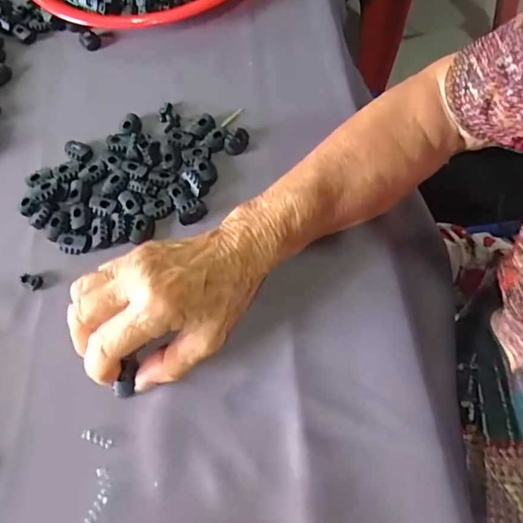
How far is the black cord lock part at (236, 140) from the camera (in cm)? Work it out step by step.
Edges: (237, 127), (237, 155)
True span ≈ 2.3 cm
Span in pixels = 155 - 127 = 28 px
Focal length ≈ 470 px
Depth = focal length * true span / span in pixels = 470 * 2.3 / 28 = 38.6 cm
